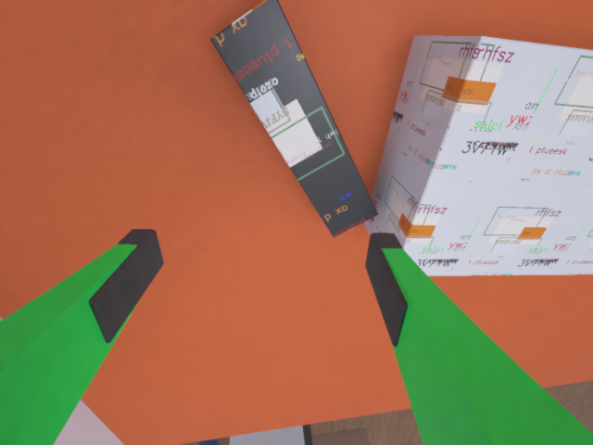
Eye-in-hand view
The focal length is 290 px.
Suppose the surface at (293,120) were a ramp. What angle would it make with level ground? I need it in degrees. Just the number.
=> 0
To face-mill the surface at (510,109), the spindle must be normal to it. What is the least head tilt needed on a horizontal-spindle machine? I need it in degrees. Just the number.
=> 90
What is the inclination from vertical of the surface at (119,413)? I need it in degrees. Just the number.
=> 90
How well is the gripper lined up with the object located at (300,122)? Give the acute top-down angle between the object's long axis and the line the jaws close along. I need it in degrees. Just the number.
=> 60
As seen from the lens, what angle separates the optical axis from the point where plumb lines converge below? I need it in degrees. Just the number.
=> 34
